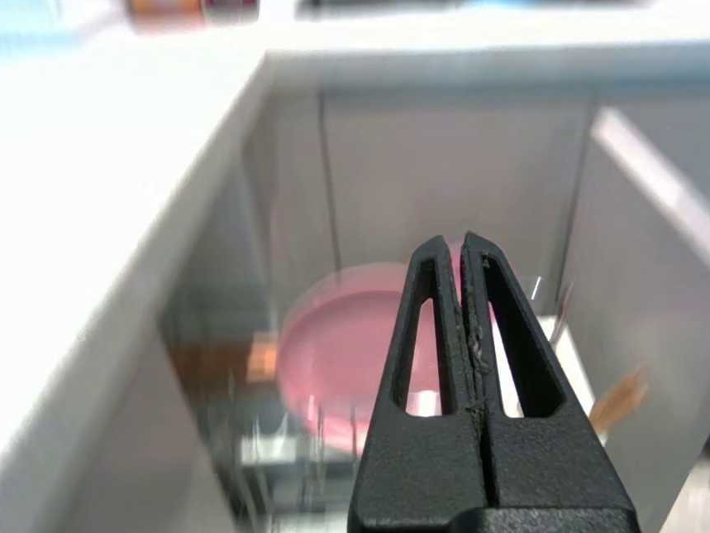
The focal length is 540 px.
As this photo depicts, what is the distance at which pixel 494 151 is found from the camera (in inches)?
25.00

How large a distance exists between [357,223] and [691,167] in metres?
0.420

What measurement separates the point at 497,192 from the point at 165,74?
40.2 centimetres

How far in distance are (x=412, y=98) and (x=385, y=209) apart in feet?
0.481

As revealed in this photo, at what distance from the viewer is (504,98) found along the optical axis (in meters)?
0.598

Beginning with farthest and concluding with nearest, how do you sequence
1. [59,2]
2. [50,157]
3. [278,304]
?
[278,304], [59,2], [50,157]

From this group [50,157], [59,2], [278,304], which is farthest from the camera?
[278,304]

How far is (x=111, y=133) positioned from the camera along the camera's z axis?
0.352 m

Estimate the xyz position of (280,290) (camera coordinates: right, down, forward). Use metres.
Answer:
(-0.101, 0.034, 0.757)

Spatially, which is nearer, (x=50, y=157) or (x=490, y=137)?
(x=50, y=157)

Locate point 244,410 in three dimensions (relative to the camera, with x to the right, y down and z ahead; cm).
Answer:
(-12.0, 15.7, 60.0)

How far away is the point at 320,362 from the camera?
1.865ft

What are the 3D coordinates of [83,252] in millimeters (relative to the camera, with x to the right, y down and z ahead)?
(-120, -6, 250)

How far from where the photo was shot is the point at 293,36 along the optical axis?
1.865 feet

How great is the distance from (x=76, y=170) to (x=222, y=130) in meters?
0.095

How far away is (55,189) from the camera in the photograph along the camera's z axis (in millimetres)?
298

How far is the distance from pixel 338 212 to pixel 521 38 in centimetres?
29.3

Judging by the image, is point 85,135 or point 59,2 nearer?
point 85,135

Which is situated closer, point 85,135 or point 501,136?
point 85,135

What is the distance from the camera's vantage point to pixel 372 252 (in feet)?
2.378

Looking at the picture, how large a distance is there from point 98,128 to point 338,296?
0.271 meters

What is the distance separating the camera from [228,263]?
684mm

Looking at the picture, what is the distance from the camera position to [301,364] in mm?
564
